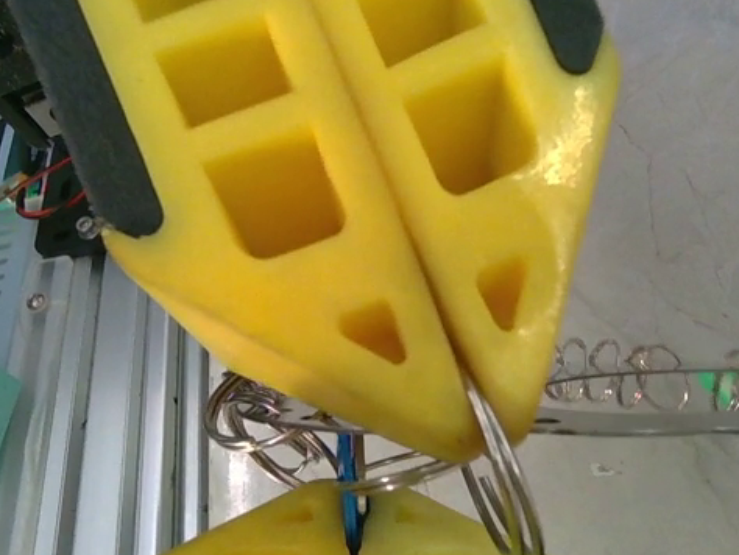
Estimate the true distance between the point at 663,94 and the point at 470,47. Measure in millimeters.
328 mm
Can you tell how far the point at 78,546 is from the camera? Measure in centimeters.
25.7 cm
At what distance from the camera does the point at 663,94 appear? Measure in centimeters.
33.9 cm
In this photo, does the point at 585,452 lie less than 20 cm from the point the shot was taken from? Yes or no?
No
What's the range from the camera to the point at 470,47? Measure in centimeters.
5.8 cm
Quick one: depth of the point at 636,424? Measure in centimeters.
25.1 cm
